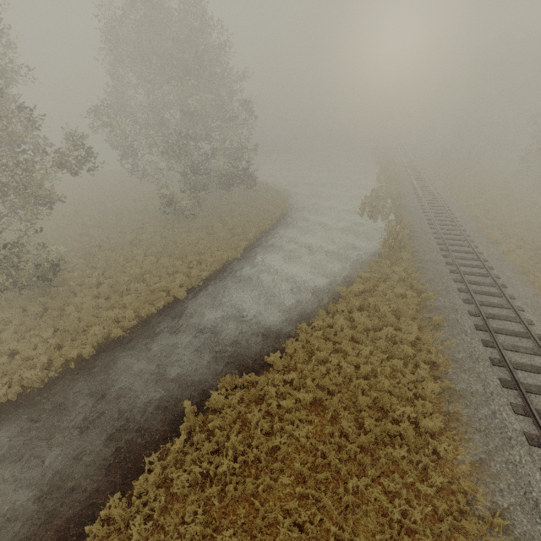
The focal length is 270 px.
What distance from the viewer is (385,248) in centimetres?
1889

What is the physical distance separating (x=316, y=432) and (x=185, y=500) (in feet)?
14.3

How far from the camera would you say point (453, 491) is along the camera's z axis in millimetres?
7523

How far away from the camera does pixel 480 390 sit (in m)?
9.63

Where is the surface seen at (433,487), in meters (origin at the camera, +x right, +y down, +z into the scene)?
(4.38, 5.84, 7.29)

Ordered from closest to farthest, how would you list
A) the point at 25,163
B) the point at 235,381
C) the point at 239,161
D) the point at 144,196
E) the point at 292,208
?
the point at 235,381
the point at 25,163
the point at 239,161
the point at 292,208
the point at 144,196

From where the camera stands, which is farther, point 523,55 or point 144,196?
point 523,55

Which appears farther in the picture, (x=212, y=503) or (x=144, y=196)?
(x=144, y=196)

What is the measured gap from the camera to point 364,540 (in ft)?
22.4

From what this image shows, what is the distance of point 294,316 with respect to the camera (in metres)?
14.3

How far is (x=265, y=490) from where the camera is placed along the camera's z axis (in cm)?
779

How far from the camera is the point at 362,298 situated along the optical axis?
15.1 meters

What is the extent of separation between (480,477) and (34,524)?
12317 millimetres

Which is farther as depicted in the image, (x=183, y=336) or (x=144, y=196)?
(x=144, y=196)

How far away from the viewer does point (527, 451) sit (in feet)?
25.5

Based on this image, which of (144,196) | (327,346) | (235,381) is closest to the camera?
(235,381)

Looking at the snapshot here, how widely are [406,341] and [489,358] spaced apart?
292cm

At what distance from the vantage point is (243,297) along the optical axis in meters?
16.0

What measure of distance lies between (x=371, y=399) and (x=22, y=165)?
1885cm

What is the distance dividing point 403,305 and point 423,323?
67.1 inches

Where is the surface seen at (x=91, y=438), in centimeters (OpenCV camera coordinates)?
(-614, 577, 930)

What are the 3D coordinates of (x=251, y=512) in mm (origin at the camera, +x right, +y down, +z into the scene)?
(-518, 6599, 7371)
